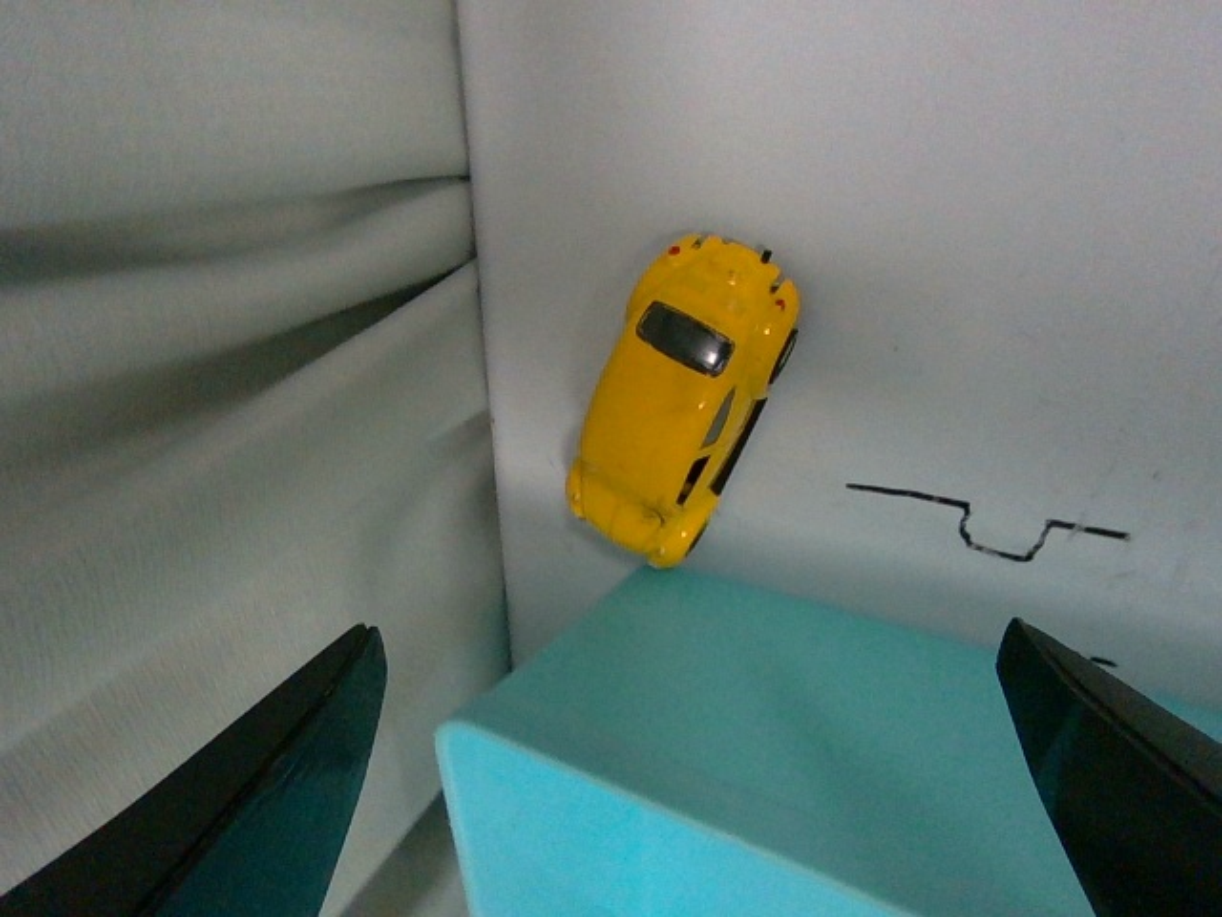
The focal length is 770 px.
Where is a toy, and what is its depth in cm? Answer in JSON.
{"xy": [686, 396], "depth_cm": 20.4}
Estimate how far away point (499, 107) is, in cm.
23.7
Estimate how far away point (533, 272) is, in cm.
25.6
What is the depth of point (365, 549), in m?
0.256
